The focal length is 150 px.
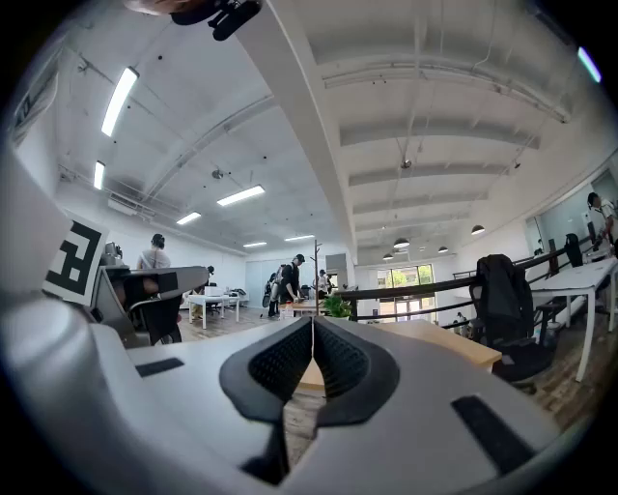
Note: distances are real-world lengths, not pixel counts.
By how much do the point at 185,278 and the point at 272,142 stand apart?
125.72 inches

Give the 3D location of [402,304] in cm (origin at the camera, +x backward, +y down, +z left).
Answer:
(-740.9, 338.3, -529.1)

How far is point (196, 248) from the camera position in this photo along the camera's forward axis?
17.089 ft

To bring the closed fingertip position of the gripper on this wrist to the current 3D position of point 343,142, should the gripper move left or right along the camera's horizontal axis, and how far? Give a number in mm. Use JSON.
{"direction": "right", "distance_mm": 609}

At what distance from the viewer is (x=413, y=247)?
6.581 m

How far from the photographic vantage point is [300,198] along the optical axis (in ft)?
14.661

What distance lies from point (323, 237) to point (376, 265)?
2993mm

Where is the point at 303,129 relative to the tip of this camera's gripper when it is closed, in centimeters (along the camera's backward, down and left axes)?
(-79.1, -90.1, 4.8)

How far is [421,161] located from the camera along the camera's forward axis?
9.456ft

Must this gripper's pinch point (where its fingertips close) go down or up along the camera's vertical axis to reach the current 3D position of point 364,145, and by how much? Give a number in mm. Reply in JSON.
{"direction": "up", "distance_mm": 2164}

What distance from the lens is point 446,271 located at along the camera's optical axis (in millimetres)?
5900

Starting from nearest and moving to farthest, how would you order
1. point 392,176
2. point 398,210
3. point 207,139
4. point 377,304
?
point 207,139, point 392,176, point 398,210, point 377,304

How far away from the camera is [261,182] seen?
3615 millimetres

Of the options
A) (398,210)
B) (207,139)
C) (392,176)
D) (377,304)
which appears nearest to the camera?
(207,139)

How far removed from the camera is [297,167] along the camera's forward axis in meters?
3.210

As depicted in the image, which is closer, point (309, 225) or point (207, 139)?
point (207, 139)

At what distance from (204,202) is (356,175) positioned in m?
4.847

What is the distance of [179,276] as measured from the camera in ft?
0.404

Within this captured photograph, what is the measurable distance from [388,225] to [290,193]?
4308mm

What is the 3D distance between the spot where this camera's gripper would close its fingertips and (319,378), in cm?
53.6

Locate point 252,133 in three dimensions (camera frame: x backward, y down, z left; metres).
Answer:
(-2.233, -2.089, 1.095)

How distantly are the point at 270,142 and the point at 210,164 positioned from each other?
5.231 ft

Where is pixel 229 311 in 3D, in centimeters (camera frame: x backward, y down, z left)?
(-514.6, 264.2, 328.5)

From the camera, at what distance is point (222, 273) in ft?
19.938

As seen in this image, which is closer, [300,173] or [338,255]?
[300,173]

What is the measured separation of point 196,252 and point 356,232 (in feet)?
22.981

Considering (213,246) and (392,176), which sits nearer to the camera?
(392,176)
